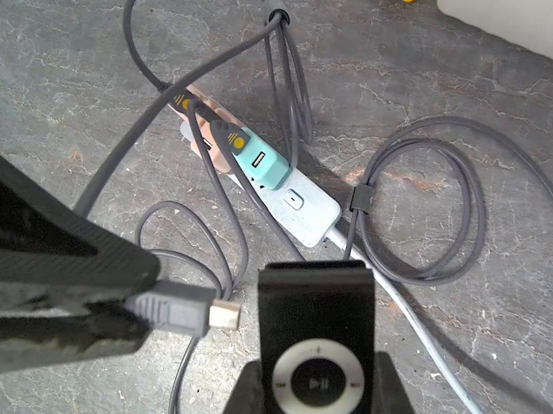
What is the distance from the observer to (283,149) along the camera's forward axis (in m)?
0.34

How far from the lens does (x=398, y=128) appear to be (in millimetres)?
307

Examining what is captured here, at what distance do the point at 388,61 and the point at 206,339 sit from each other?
29.9 centimetres

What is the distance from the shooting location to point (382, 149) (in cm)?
30.0

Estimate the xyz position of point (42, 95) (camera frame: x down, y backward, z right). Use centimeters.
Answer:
(-12.7, -44.6, -28.0)

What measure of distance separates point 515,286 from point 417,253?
78 mm

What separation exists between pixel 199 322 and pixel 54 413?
1.262ft

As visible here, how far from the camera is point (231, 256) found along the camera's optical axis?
34.1 cm

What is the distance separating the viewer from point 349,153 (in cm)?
31.8

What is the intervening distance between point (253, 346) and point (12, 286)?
265mm

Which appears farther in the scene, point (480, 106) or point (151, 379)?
point (151, 379)

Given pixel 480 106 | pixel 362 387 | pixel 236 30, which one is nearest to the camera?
pixel 362 387

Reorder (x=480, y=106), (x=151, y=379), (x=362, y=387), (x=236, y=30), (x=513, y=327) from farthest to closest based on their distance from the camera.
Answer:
(x=236, y=30), (x=151, y=379), (x=480, y=106), (x=513, y=327), (x=362, y=387)

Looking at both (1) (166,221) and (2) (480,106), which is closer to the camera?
(2) (480,106)

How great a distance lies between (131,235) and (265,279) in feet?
1.08

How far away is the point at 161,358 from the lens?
348mm

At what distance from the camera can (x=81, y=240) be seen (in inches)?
3.81

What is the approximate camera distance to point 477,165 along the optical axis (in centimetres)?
28.2

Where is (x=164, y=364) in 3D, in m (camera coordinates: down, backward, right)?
(0.138, -0.346, -0.103)

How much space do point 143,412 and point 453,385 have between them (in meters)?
0.28

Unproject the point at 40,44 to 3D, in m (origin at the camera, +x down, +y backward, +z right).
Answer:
(-0.192, -0.461, -0.294)

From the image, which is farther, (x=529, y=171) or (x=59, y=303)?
(x=529, y=171)

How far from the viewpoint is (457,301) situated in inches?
10.78
